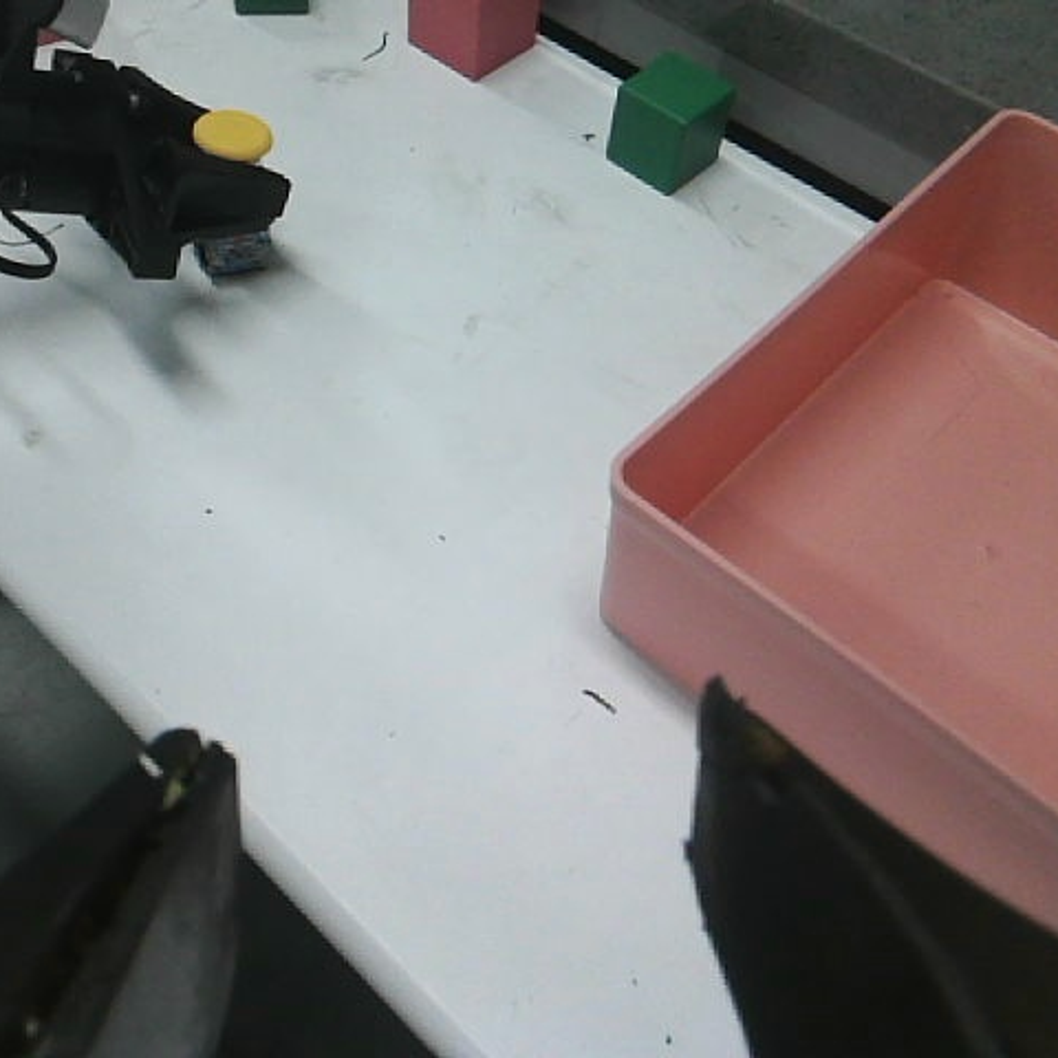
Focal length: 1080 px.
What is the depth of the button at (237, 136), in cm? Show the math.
Physical span ≈ 3.8 cm
Opposite edges: (192, 136), (272, 136)
Apparent span = 272 − 192 = 80 px
Depth = focal length × physical span ÷ apparent span = 1080 × 3.8 ÷ 80 = 51.3 cm
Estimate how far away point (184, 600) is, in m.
0.467
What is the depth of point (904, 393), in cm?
54.3
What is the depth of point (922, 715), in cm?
34.5
